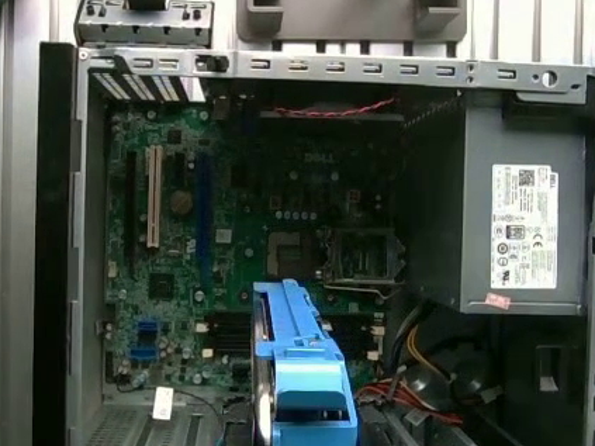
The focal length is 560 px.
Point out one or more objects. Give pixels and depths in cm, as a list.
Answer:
- motherboard [192,230]: 47.6 cm
- disk [303,384]: 13.8 cm

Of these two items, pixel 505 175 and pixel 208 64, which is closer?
pixel 208 64

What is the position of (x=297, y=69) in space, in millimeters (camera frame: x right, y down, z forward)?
(0, -90, 326)

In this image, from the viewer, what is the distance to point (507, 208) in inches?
13.99

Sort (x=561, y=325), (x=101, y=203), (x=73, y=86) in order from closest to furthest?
(x=73, y=86), (x=561, y=325), (x=101, y=203)

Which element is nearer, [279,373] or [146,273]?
[279,373]

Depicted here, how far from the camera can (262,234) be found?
0.482 m

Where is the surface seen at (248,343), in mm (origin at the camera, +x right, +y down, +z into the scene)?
(-43, 104, 477)

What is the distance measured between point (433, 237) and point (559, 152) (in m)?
0.098

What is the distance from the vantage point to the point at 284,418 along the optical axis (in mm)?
140

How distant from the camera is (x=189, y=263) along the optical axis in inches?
18.74

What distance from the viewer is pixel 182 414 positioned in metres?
0.457

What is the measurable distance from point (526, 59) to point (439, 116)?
0.179m

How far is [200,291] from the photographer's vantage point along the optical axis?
0.475 m

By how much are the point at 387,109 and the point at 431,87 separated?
0.028 meters

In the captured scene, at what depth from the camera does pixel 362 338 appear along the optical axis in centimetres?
48.6

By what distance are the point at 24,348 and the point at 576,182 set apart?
0.455 m

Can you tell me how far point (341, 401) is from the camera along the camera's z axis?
13.8 cm
